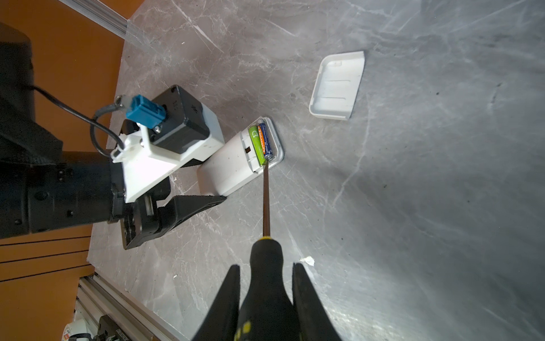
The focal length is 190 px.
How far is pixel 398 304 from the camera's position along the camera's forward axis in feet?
0.438

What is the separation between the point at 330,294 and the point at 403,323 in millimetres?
49

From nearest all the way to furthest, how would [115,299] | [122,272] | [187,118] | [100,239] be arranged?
[187,118], [122,272], [115,299], [100,239]

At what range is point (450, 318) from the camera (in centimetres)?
11.8

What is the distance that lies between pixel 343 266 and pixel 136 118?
0.589ft

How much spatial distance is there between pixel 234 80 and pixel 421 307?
0.287 meters

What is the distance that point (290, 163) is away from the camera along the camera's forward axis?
20.0 cm

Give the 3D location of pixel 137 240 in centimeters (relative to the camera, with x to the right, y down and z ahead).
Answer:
(-11.4, 6.2, 16.9)

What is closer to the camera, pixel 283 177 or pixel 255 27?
pixel 283 177

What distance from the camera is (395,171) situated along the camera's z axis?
5.76 inches

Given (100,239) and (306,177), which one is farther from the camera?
(100,239)

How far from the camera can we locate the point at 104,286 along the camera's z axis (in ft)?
1.529

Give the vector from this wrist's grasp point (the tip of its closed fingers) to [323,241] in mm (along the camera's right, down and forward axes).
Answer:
(52, 12, 75)

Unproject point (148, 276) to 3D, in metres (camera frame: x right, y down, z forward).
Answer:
(-0.201, 0.178, 0.326)

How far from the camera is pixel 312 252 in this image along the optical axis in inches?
6.82

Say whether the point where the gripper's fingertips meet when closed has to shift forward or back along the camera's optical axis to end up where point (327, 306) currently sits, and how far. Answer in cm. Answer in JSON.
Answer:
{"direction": "forward", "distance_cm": 6.5}

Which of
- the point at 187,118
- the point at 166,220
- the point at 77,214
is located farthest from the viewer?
the point at 166,220

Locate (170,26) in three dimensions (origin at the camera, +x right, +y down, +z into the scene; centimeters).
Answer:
(-21.4, -29.2, 42.8)

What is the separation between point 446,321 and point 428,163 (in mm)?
94

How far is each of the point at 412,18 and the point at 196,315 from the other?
14.64 inches

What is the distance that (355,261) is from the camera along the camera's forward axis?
0.500 ft

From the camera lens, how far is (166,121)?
0.120 meters

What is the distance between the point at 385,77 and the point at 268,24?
0.168 m

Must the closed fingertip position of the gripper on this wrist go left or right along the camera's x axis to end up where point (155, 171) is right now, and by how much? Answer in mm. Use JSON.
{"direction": "left", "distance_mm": 83}

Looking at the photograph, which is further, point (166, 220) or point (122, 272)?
point (122, 272)

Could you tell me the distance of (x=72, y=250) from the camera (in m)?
0.519

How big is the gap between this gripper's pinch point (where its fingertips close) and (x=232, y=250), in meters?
0.146
